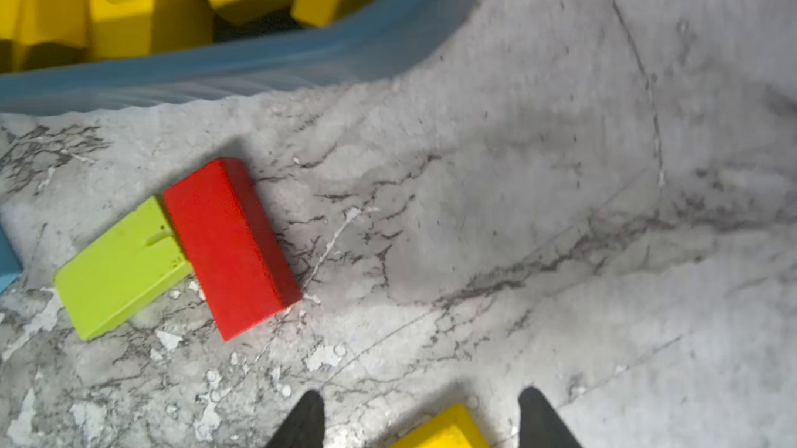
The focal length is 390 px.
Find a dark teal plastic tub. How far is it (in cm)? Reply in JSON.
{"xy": [255, 66], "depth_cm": 9.3}
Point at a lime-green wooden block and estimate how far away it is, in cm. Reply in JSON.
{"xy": [129, 267], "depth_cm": 15.8}
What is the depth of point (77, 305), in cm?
16.2
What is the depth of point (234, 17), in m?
0.142
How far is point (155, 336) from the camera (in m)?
0.173
